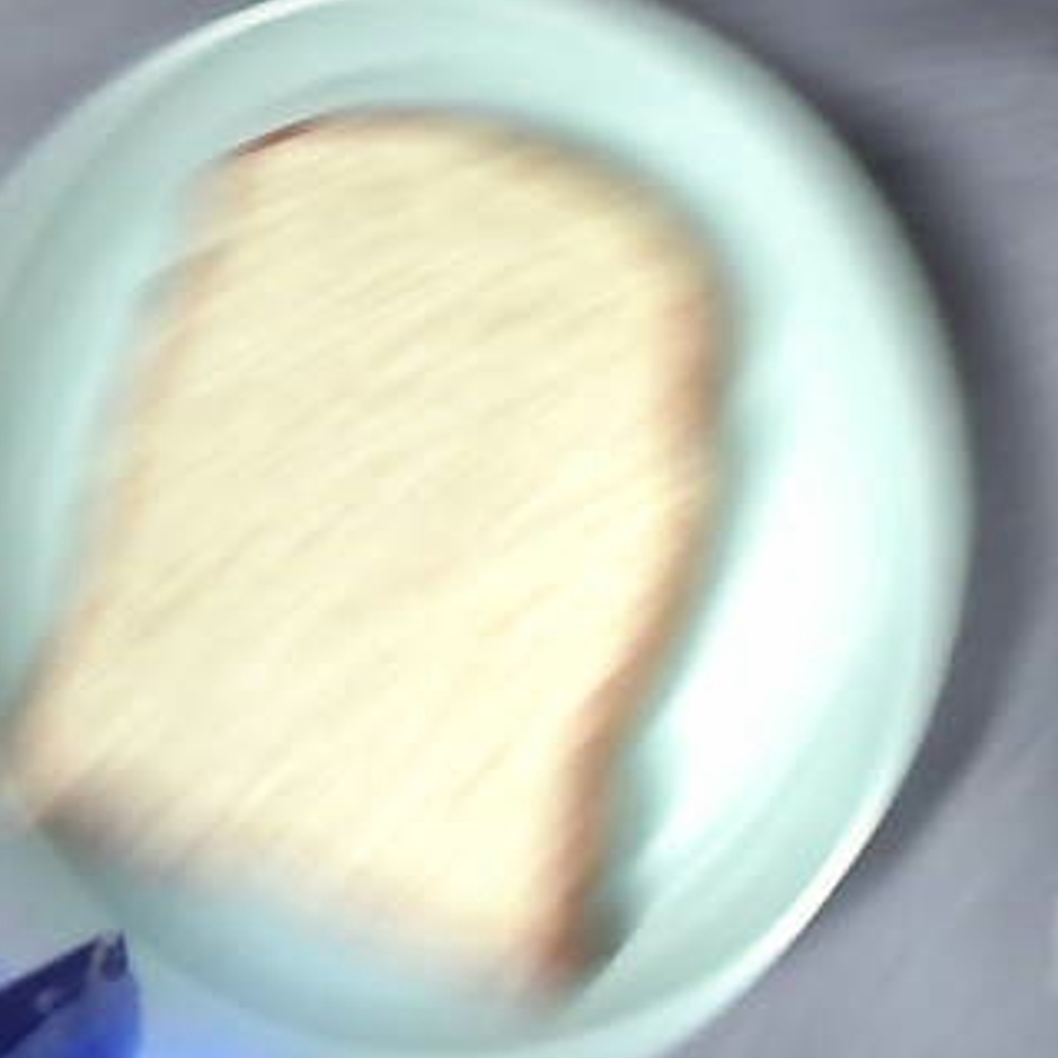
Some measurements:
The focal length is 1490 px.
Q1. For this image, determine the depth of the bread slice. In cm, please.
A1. 26.6 centimeters from the camera.

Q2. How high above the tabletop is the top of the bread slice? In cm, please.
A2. It reaches 2.3 centimeters.

